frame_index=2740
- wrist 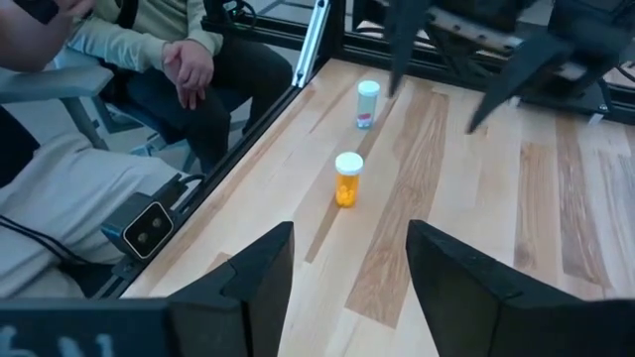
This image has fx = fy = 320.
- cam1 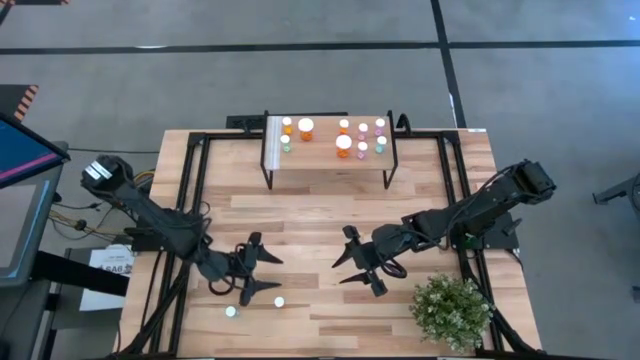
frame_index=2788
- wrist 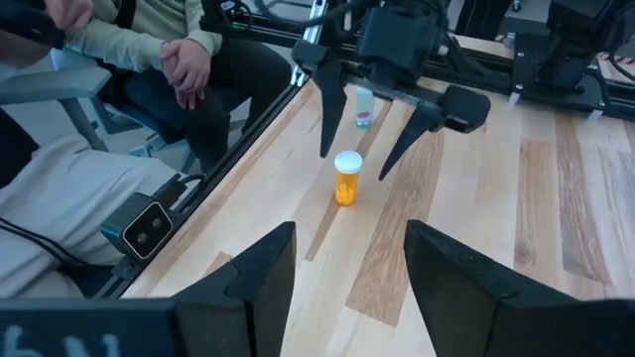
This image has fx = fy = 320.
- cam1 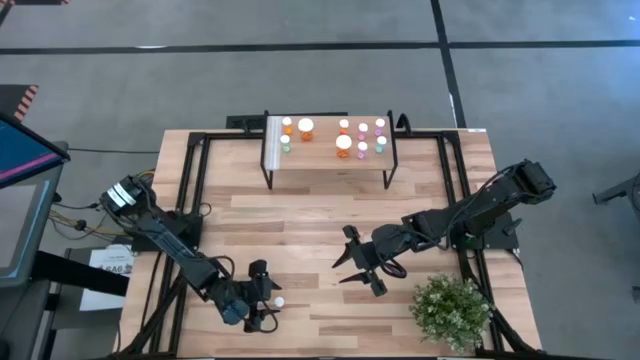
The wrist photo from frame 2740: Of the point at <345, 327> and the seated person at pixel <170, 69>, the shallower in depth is the point at <345, 327>.
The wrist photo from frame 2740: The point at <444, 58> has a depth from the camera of 504mm.
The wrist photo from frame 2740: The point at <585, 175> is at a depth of 388mm.
